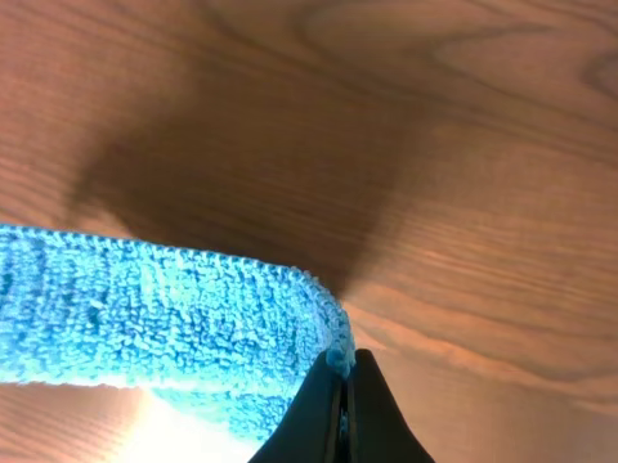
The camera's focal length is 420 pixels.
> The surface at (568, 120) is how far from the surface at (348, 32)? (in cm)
19.0 centimetres
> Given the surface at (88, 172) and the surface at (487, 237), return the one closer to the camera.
the surface at (487, 237)
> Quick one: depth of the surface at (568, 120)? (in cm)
31.2 centimetres
